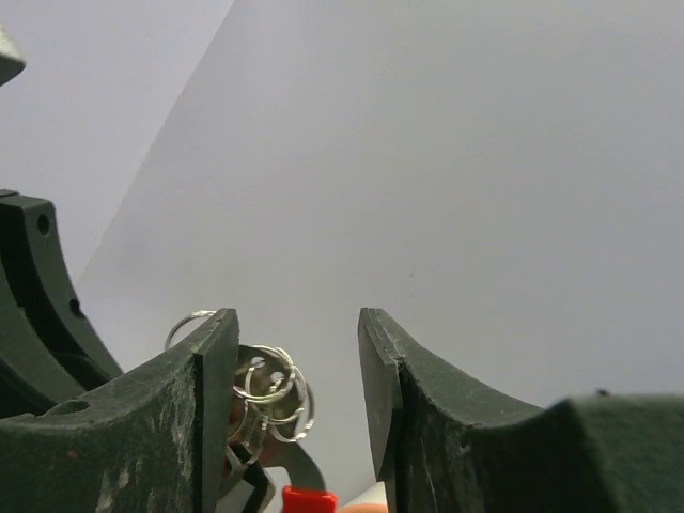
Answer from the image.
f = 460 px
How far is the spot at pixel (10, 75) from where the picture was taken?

0.134 m.

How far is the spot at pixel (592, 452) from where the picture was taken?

0.033 m.

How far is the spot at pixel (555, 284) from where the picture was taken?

0.677 m.

